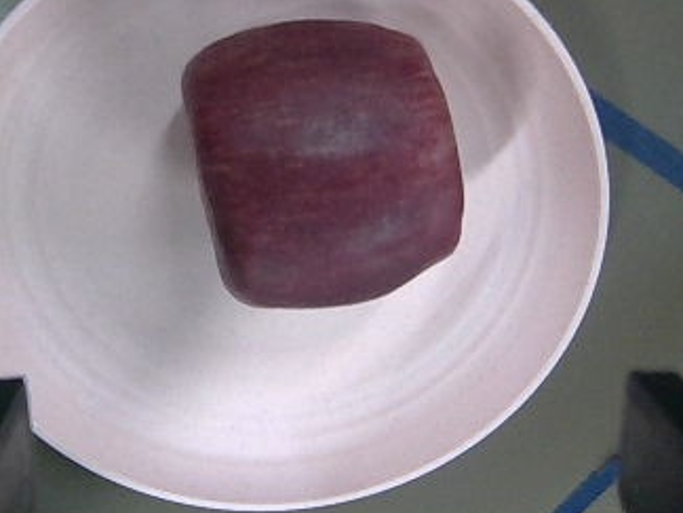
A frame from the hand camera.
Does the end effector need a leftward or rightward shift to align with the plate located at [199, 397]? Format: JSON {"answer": "left"}
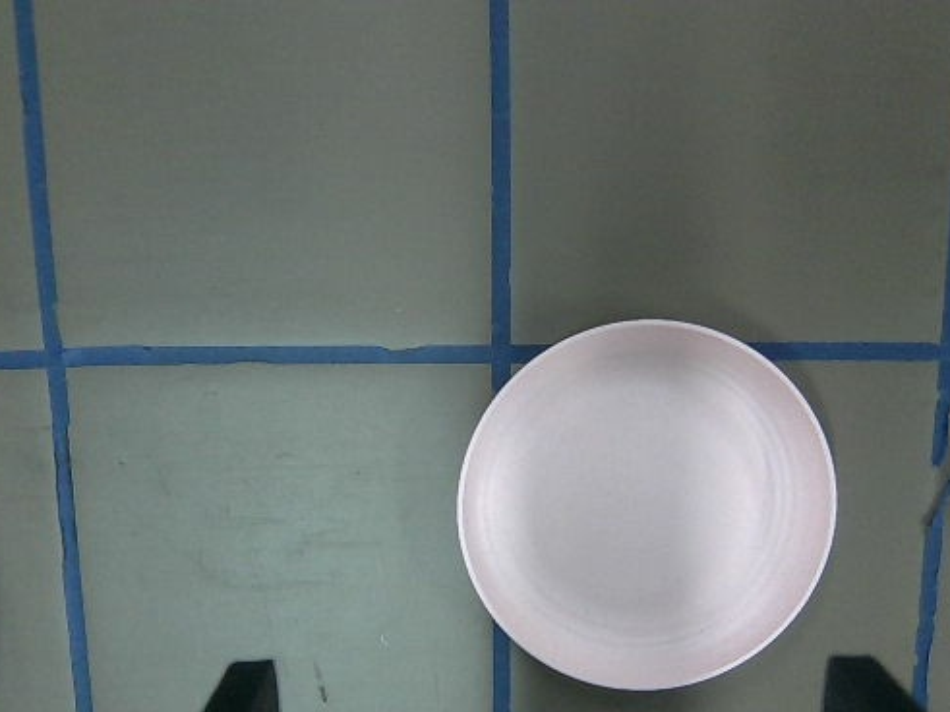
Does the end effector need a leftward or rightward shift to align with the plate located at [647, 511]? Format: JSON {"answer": "right"}
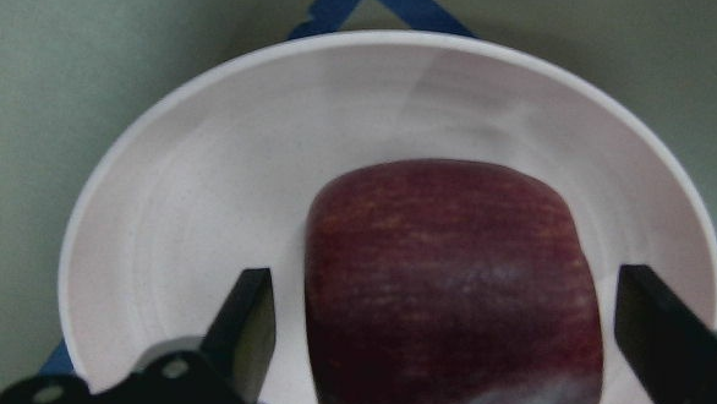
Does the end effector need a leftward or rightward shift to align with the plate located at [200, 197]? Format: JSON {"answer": "left"}
